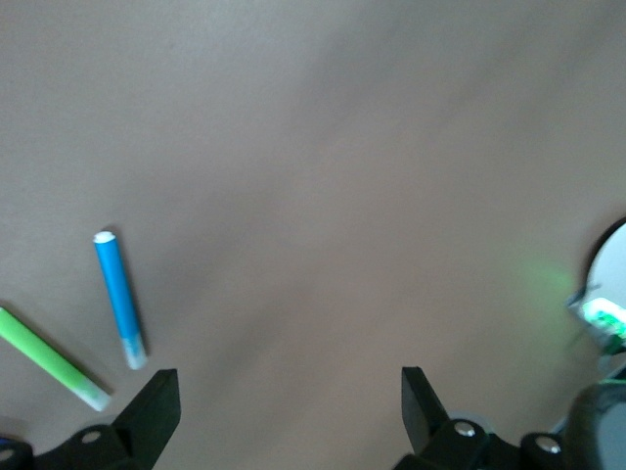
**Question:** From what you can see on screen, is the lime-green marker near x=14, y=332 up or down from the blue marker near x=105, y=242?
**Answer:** Down.

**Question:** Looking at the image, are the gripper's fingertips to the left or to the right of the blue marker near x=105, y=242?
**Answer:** Right.

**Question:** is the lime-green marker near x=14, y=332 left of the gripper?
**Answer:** Yes.

